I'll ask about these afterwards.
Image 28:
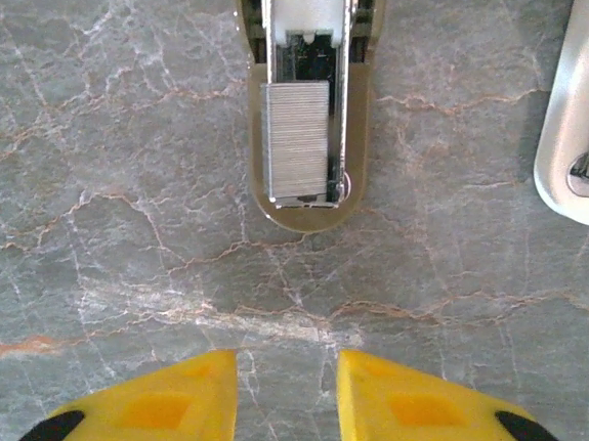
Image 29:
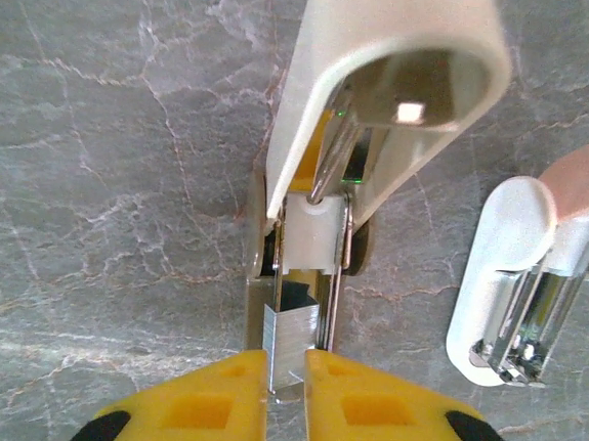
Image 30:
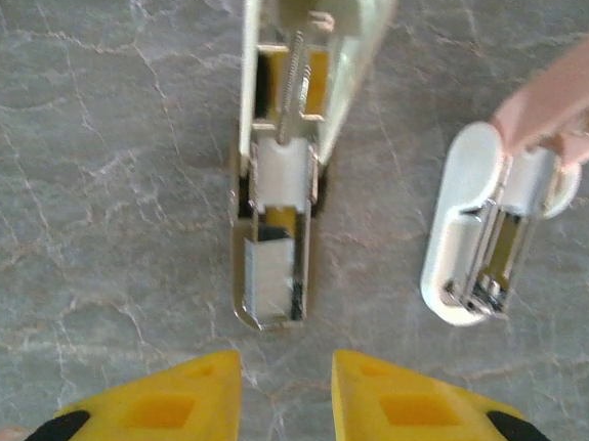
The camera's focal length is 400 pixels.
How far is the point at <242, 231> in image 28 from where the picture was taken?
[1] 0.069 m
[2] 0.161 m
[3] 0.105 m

[3] 0.105 m

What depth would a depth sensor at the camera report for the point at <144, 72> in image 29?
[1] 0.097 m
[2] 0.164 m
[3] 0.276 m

[1] 0.097 m

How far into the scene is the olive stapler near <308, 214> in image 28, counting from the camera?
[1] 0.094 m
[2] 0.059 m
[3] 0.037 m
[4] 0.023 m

[1] 0.094 m

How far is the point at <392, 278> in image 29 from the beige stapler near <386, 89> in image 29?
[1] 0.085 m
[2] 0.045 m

[1] 0.085 m

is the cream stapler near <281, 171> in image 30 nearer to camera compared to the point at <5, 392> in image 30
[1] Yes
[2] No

[1] Yes

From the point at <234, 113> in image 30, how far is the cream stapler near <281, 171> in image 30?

0.030 m

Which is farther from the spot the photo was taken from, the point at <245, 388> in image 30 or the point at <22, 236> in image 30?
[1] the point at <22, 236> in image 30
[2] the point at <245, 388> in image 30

[2] the point at <245, 388> in image 30

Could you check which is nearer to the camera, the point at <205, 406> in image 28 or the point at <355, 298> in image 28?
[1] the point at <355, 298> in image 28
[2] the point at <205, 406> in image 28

[2] the point at <205, 406> in image 28

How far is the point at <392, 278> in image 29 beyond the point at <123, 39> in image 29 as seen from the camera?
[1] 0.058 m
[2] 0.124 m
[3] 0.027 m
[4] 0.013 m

[3] 0.027 m

